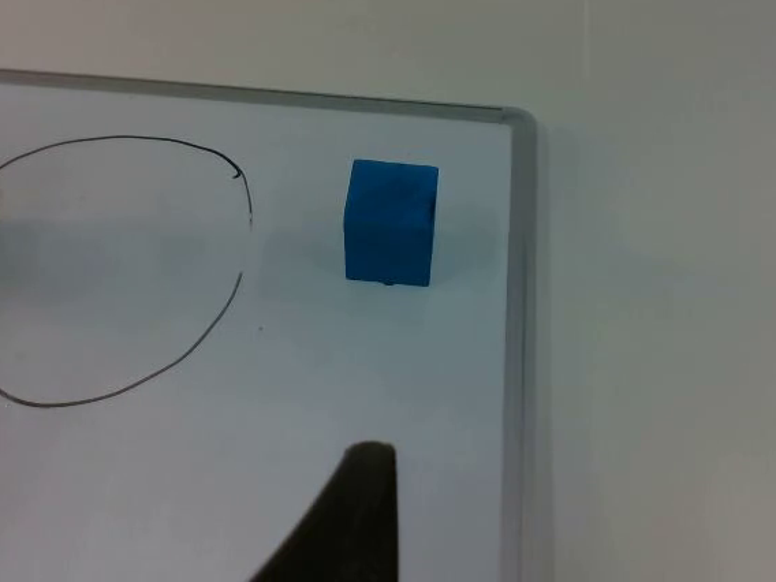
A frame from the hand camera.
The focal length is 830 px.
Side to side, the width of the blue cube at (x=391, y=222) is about 5 cm.
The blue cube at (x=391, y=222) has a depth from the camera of 44 cm.
